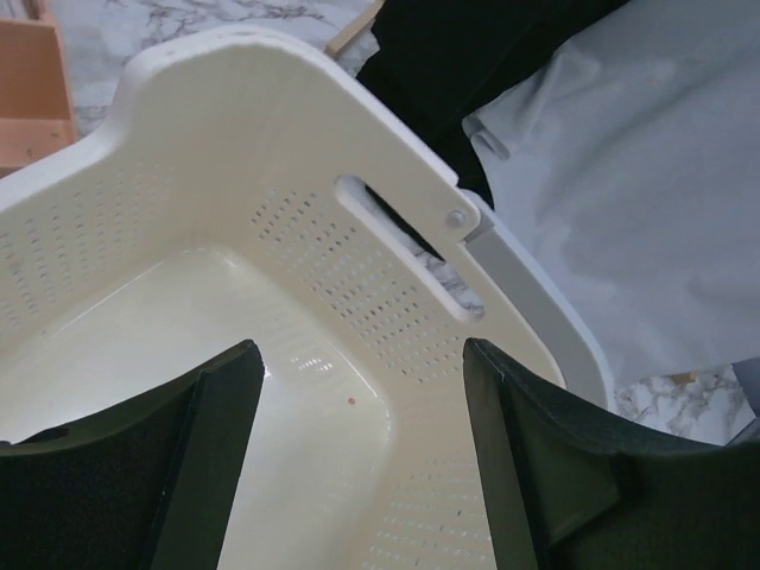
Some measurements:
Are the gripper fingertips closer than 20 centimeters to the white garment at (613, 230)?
no
